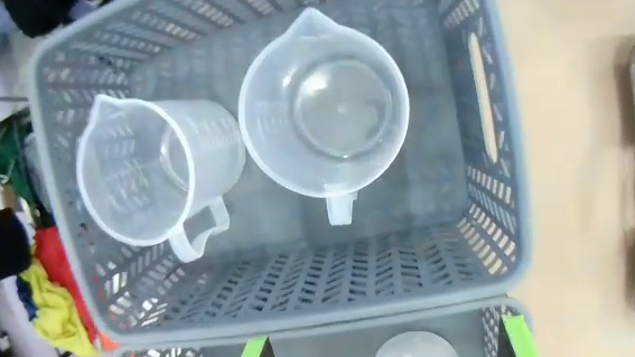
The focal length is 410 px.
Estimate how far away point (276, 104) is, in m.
0.274
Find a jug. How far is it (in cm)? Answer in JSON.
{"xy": [324, 101], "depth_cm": 32.2}
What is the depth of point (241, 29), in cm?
30.9
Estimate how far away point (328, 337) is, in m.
0.387
